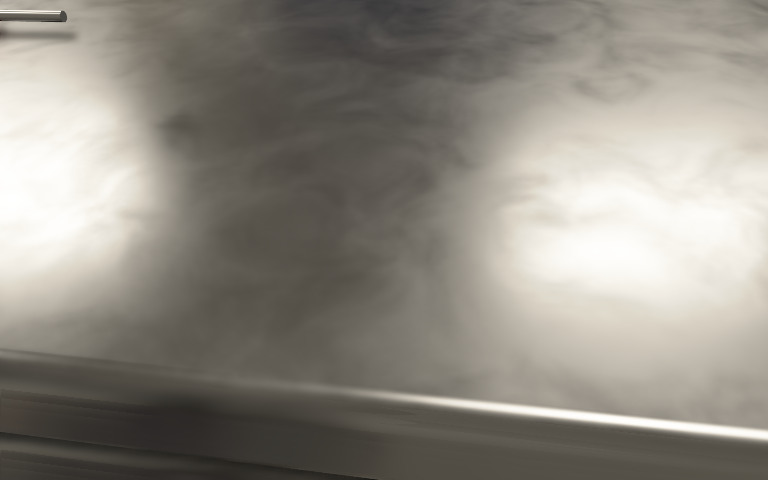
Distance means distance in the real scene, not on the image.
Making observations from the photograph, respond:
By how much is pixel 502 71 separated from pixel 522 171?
0.12 metres

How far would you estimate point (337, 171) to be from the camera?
390 millimetres

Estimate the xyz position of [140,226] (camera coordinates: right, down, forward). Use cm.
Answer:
(-13.4, -0.7, 36.2)

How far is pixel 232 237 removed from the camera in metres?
0.35

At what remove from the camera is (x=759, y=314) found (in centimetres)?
29.2

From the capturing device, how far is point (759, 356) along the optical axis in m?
0.28

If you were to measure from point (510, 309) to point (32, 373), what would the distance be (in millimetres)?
217

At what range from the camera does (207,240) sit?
0.35 m

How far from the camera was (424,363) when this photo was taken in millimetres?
282

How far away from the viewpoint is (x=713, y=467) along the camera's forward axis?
0.820 ft

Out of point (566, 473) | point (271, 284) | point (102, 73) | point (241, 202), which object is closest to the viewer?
point (566, 473)

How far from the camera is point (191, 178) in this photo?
15.48 inches

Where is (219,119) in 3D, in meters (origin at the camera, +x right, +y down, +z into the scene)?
(-0.111, -0.081, 0.443)

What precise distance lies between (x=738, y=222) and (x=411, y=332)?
18.2cm

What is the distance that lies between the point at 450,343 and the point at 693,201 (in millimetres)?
164

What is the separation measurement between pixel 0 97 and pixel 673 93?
18.71 inches

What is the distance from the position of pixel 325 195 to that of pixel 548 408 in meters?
0.17

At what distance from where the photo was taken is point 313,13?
567 mm

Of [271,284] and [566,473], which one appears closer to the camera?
[566,473]

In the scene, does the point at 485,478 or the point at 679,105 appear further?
the point at 679,105

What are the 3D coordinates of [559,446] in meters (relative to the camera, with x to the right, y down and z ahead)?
(0.069, 0.081, 0.258)

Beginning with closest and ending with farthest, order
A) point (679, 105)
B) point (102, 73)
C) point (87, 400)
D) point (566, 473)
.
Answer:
point (566, 473)
point (87, 400)
point (679, 105)
point (102, 73)

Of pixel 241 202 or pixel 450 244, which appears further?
pixel 241 202
